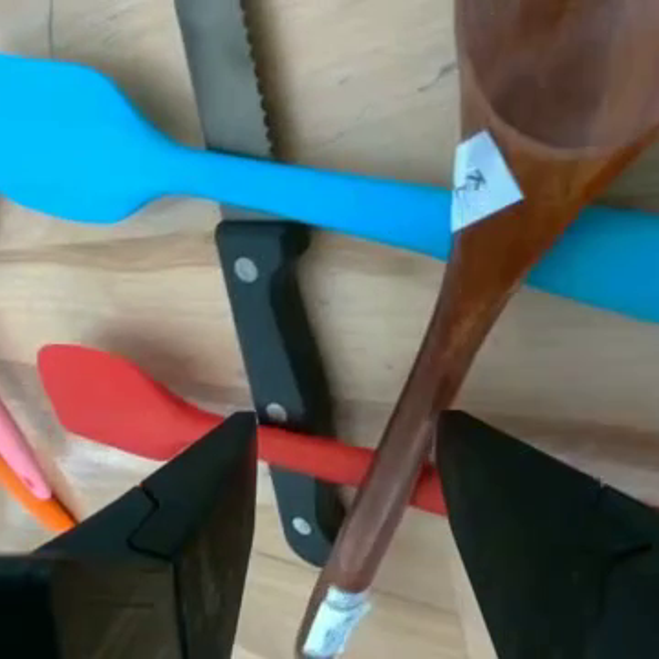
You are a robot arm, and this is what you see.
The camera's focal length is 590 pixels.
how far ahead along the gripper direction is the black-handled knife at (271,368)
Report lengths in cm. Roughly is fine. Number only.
4

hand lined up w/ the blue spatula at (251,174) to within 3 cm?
No

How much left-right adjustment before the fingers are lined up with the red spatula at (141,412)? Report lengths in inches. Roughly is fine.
2 to the left

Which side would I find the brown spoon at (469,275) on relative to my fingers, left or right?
right

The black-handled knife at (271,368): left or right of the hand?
left

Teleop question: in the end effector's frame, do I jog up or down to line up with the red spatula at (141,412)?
down

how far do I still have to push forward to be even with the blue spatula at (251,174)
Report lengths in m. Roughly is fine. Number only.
0.03

